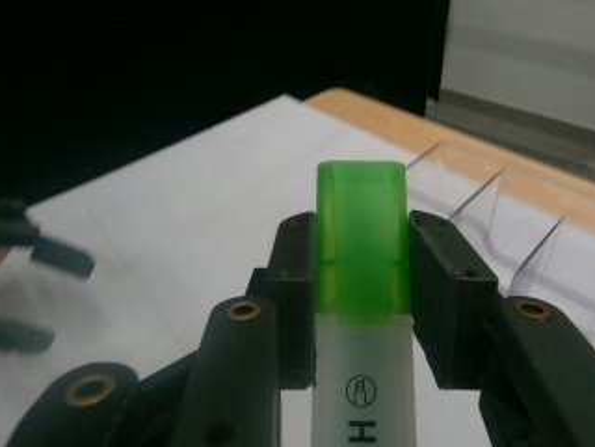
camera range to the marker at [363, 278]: 9 cm
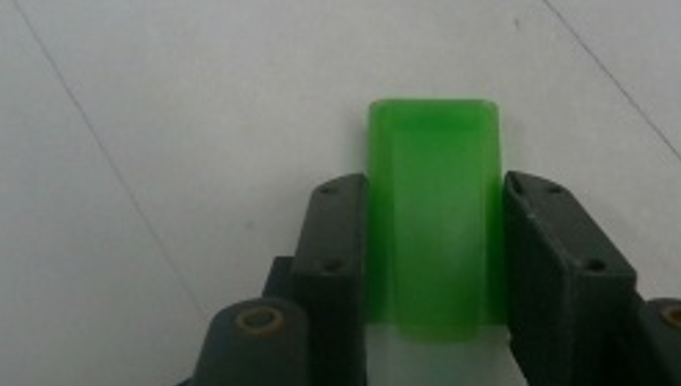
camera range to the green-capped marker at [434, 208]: 9 cm
